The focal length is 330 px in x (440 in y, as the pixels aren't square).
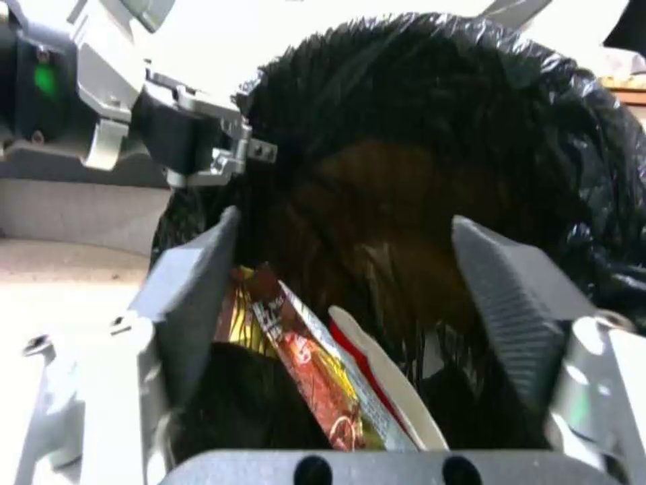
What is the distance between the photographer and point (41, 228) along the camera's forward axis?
981 mm

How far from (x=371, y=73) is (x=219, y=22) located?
64.4cm

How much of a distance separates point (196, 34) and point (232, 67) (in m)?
0.099

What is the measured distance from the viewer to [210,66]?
0.726 m

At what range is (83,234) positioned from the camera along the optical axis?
3.192ft

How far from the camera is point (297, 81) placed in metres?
0.220

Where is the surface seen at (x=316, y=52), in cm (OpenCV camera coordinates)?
(-0.3, -9.2, 21.0)

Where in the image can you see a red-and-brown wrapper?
[306,360]

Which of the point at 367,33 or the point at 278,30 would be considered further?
the point at 278,30

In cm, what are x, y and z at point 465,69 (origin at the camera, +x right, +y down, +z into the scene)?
(8.6, -7.7, 19.2)

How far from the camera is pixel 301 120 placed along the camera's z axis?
0.236 metres

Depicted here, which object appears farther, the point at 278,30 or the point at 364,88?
the point at 278,30

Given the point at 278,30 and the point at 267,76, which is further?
the point at 278,30

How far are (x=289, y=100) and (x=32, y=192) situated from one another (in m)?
1.084

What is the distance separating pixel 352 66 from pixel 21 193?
1155 millimetres

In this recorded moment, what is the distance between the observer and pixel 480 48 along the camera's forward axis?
0.590 ft

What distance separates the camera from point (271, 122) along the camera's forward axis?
23.1 centimetres

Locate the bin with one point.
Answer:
[404, 134]

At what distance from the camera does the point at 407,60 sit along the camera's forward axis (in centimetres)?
20.4
